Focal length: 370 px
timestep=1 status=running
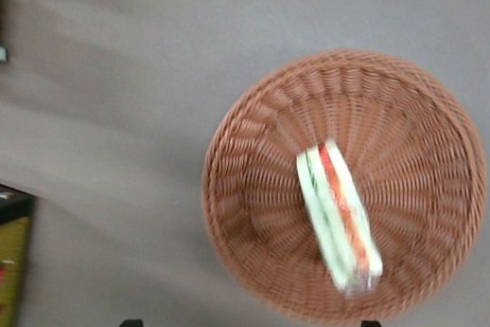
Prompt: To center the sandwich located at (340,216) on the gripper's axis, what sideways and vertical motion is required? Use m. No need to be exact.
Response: right: 0.07 and up: 0.01

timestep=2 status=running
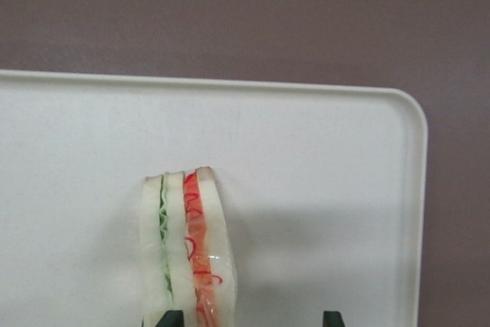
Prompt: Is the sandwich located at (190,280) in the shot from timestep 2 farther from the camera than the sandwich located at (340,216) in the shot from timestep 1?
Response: no

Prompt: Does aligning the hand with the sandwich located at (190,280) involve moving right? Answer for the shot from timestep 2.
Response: no

